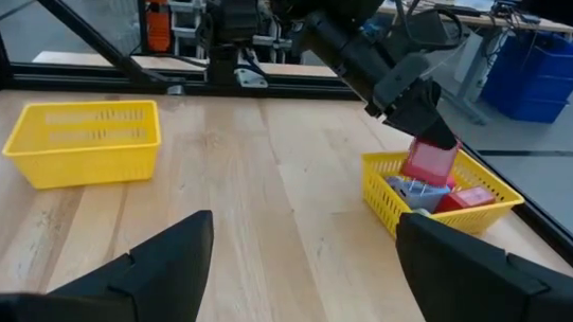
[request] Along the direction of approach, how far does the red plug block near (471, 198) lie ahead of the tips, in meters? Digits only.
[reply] 0.248
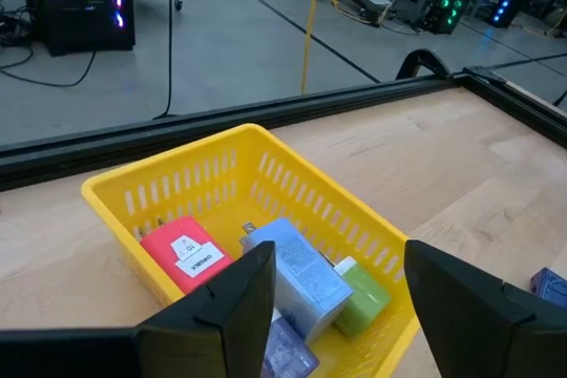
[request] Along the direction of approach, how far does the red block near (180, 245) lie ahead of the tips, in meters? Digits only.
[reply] 0.059
